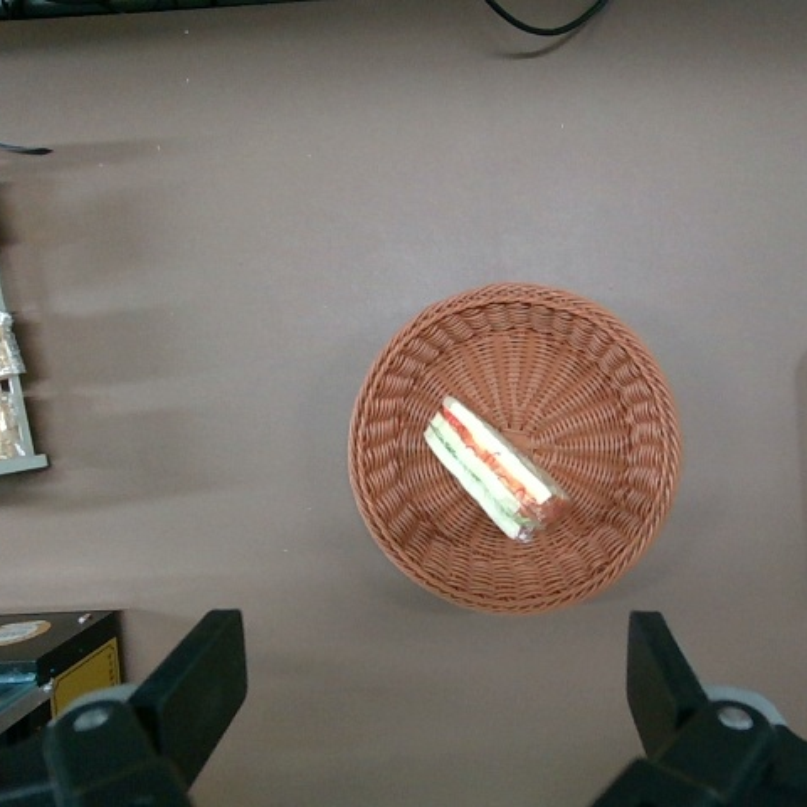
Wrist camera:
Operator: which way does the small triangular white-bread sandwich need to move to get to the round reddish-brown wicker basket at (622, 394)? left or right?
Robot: right
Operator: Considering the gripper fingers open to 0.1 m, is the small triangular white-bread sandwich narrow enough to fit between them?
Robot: yes
